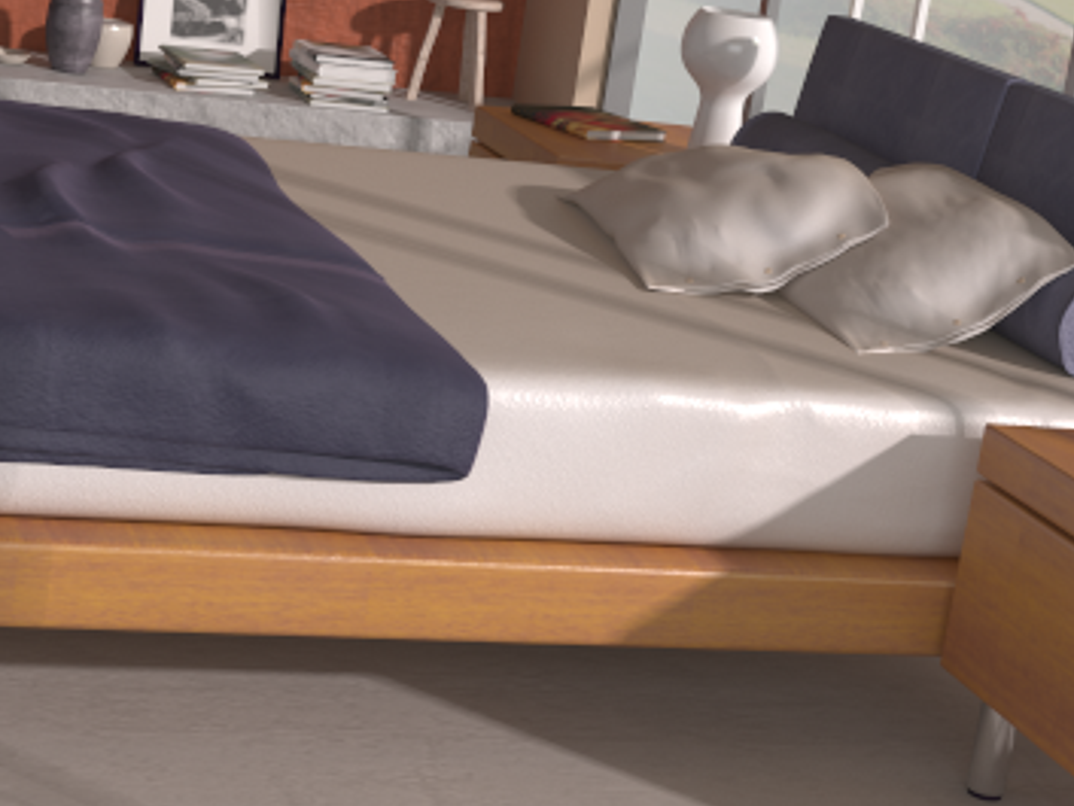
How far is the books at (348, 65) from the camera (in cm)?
817.3
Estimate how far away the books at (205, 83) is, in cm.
808.4
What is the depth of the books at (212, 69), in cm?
807.4
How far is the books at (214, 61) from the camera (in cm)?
807.4
